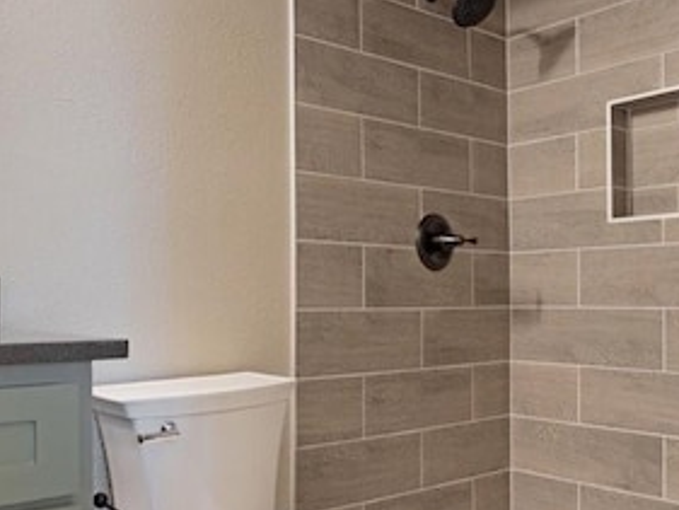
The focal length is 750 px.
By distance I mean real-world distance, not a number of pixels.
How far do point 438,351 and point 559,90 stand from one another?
96cm

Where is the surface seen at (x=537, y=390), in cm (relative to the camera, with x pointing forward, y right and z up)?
(271, 65, -47)

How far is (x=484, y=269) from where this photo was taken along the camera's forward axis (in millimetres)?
2691

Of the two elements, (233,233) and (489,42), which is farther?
(489,42)

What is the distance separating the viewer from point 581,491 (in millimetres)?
2571

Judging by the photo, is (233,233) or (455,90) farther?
(455,90)

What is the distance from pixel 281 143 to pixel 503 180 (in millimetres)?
1003

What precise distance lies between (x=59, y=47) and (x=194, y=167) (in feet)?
1.44

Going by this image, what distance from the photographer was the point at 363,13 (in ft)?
7.60

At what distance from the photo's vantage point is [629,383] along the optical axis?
250 cm

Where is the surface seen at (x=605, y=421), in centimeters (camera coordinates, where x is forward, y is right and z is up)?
(254, 81, -54)

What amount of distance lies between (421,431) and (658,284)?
82cm

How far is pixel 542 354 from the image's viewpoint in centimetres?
271

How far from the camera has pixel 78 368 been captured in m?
1.05

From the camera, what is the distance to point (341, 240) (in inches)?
87.1

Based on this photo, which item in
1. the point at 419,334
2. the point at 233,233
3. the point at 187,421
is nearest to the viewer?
the point at 187,421

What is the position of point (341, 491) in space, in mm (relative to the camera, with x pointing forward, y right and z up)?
(2151, 1, -685)

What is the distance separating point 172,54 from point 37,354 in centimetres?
108

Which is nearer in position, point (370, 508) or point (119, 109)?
point (119, 109)

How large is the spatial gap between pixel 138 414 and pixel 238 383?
11.8 inches

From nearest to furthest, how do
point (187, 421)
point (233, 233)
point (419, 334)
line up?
point (187, 421), point (233, 233), point (419, 334)

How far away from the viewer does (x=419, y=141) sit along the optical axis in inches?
97.2

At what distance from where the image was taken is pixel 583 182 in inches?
104
